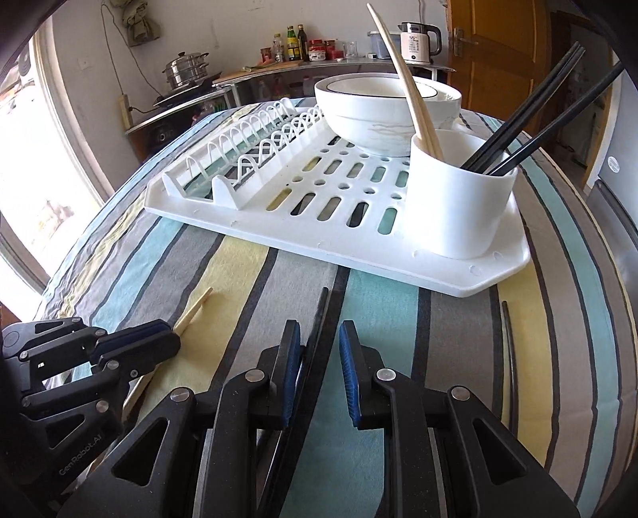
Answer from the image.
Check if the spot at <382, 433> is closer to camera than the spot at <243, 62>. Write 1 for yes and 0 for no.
1
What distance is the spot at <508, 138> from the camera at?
about 10.1cm
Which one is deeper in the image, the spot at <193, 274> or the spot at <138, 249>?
the spot at <138, 249>
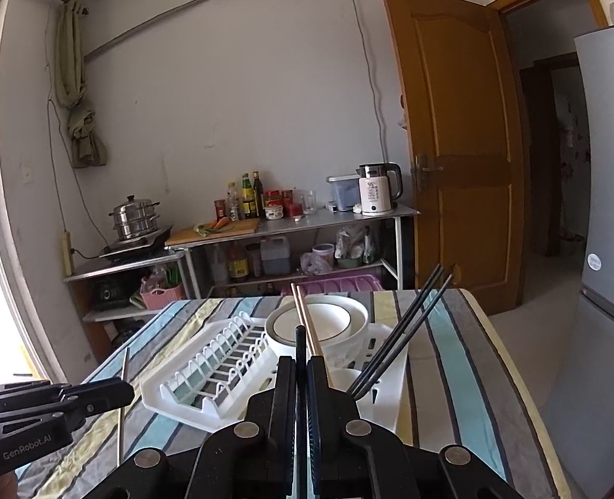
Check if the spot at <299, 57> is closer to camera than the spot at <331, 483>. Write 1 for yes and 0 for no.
0
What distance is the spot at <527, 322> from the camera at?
about 162.4cm
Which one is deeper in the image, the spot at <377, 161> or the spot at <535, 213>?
the spot at <535, 213>
